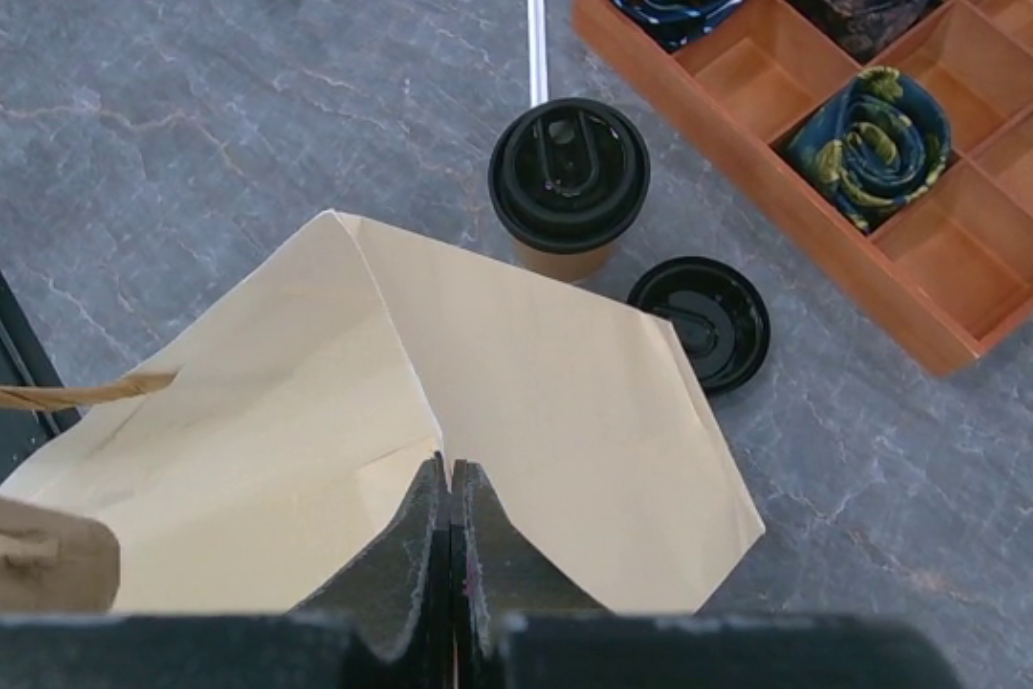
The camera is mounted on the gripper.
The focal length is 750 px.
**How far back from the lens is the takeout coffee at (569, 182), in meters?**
Estimated at 0.402 m.

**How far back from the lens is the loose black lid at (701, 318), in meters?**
Estimated at 0.475 m.

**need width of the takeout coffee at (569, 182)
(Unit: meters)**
Best guess: 0.089 m.

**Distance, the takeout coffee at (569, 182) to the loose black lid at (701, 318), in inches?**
Straight line: 5.4 in.

